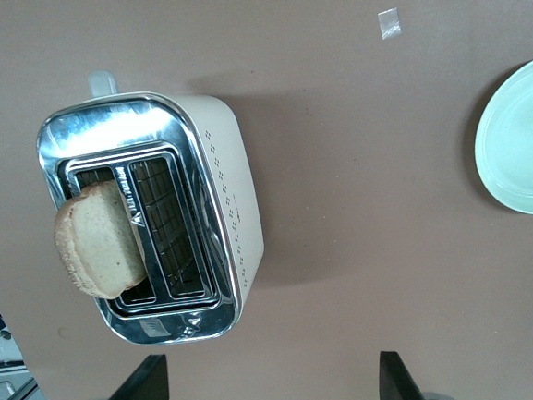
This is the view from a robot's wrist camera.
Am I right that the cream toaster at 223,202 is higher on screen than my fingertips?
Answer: yes
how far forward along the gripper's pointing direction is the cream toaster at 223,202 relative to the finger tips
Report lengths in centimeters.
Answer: 18.3
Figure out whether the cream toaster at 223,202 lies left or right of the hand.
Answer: left
